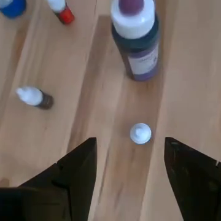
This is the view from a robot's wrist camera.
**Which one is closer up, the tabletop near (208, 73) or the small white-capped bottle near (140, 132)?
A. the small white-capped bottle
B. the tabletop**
A. the small white-capped bottle

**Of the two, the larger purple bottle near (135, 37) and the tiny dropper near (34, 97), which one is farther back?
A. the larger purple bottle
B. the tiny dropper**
B. the tiny dropper

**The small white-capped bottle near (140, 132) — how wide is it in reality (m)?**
0.018 metres.

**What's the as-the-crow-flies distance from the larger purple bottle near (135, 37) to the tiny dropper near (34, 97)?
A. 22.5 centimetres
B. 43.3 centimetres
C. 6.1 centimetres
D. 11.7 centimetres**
D. 11.7 centimetres

